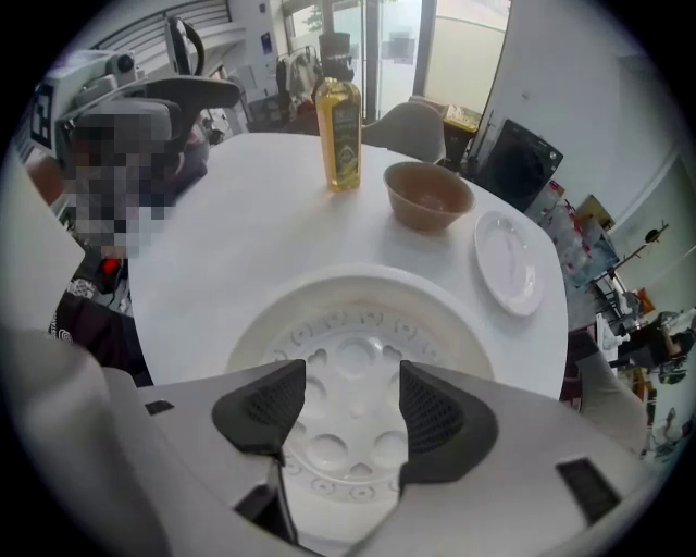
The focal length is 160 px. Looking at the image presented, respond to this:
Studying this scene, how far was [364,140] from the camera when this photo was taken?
766mm

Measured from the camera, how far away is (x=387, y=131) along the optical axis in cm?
70.2

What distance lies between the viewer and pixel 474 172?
1.628m

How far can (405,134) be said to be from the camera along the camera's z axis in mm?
691

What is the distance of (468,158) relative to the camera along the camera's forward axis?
1.668 m
